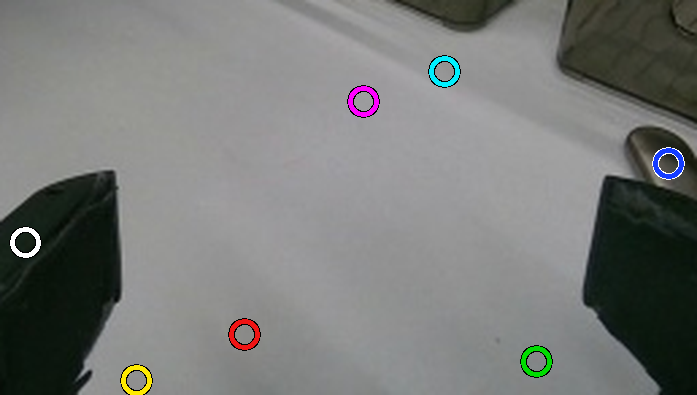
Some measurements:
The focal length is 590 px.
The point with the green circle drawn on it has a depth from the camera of six inches.
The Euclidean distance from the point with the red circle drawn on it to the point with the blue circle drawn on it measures five inches.
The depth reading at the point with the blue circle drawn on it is seven inches.
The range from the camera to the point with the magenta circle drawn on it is nine inches.
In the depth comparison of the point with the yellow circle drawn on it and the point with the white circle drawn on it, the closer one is the point with the white circle drawn on it.
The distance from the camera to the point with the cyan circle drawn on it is nine inches.
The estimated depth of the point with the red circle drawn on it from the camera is six inches.
